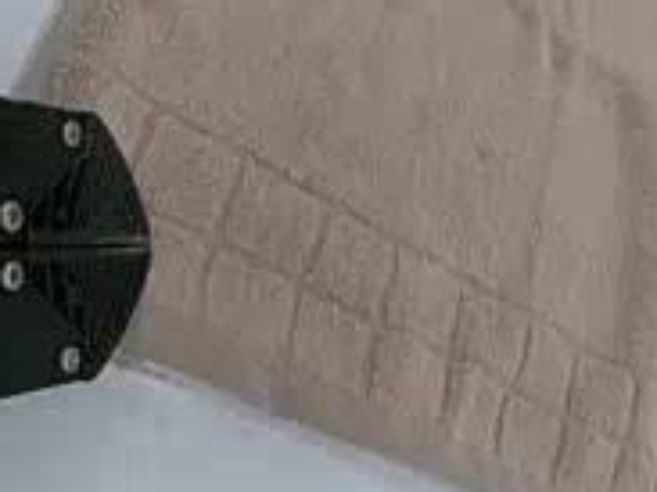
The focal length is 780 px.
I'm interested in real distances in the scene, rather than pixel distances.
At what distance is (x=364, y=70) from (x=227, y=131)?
0.210 ft

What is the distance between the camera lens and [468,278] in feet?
0.935

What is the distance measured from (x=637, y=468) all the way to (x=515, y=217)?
4.49 inches

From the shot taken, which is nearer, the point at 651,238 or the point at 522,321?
the point at 522,321

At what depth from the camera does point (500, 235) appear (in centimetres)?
30.0

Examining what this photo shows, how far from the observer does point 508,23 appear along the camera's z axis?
337mm

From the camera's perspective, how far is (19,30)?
0.226 meters

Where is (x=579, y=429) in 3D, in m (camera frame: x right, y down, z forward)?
(0.098, 0.071, 0.296)

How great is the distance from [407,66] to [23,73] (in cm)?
13.6

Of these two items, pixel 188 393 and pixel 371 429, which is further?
pixel 371 429

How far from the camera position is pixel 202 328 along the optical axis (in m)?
0.227

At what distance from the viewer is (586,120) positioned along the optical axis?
0.350 m

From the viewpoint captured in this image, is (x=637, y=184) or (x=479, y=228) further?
(x=637, y=184)

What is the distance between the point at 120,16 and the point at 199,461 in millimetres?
131

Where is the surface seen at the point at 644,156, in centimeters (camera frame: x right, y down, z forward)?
(15.5, -4.4, 36.9)

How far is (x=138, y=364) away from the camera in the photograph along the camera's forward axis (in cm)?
21.6

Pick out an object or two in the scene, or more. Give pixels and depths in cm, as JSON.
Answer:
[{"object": "towel", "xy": [411, 174], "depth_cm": 28.3}]

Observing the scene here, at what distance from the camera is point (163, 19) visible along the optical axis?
0.801ft
